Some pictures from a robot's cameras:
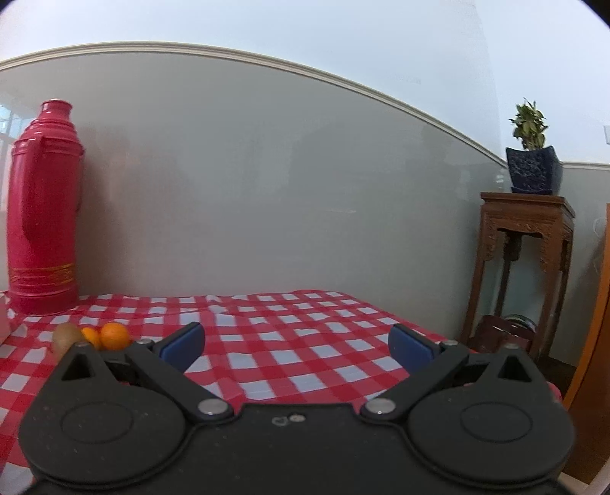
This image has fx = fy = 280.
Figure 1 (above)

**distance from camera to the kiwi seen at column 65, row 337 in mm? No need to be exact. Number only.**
204

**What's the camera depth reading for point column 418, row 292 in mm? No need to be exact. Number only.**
844

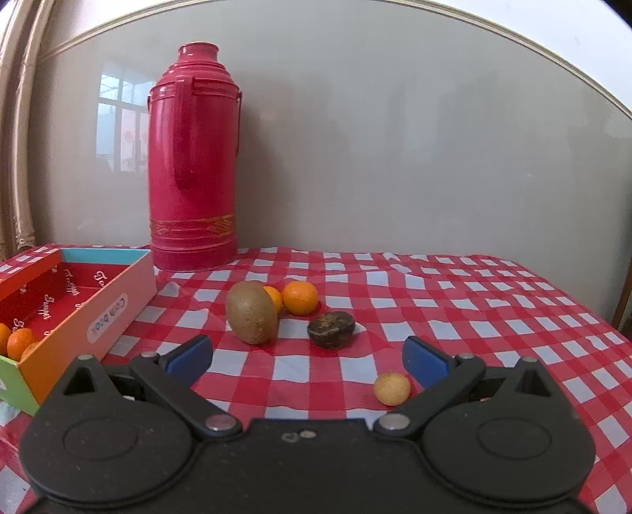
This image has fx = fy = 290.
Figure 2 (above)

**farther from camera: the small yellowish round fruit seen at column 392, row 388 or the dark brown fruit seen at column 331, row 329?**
dark brown fruit

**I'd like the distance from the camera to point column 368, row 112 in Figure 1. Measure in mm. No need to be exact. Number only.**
683

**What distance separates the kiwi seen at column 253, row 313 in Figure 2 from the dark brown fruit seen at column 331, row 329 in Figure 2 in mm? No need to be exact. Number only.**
68

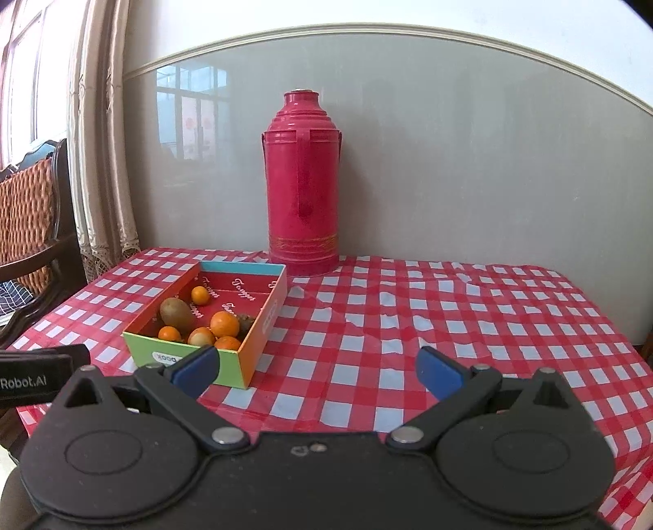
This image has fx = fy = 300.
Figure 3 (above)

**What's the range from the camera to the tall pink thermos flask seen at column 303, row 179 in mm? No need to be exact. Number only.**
510

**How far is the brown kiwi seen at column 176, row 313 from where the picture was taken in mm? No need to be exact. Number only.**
392

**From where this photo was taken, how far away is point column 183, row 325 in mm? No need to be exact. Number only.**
398

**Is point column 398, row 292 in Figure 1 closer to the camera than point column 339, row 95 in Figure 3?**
no

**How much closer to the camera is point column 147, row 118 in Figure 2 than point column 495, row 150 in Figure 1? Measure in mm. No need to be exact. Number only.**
527

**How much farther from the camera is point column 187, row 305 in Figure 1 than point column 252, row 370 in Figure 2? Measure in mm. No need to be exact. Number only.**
260

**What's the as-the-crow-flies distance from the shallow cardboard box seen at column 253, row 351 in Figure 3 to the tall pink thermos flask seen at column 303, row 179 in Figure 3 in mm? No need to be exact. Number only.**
307

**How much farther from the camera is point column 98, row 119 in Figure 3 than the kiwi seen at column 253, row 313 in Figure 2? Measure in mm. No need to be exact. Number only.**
348

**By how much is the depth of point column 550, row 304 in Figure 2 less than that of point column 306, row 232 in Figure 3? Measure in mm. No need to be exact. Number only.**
234

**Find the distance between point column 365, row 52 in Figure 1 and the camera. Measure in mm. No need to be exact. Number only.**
672

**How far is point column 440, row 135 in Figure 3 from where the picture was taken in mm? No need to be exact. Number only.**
580

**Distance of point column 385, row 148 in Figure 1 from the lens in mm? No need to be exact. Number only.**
722

